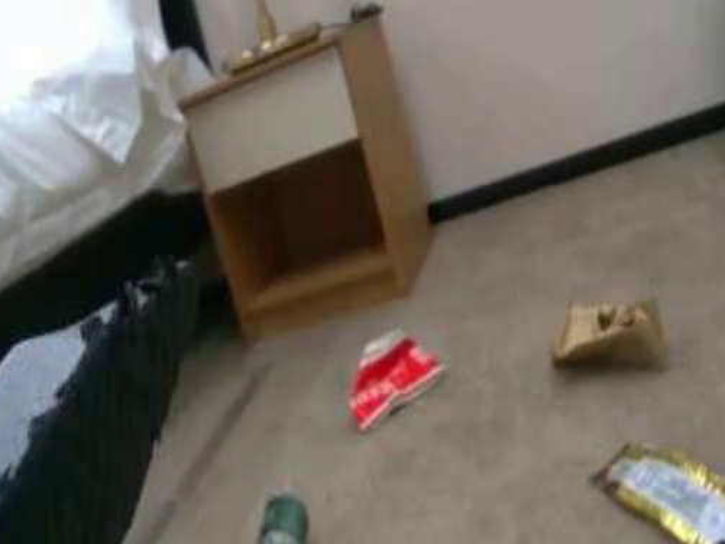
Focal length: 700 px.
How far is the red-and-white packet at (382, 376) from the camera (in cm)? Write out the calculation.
Physical span ≈ 14.2 cm
Edges: (349, 399), (424, 350)
Apparent span = sqrt((424 - 349)^2 + (399 - 350)^2) = 90 px
Depth = focal length * physical span / apparent span = 700 * 14.2 / 90 = 110.4 cm
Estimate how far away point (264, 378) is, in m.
1.422
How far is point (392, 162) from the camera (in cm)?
160.5
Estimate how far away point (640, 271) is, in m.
1.225
